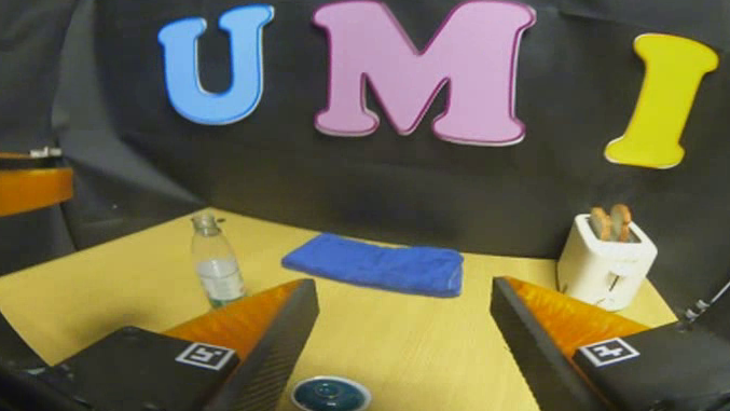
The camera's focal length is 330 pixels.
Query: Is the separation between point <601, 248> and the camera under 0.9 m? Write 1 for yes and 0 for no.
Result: 1
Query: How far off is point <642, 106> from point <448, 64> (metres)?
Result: 0.353 m
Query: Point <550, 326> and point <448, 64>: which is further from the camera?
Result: point <448, 64>
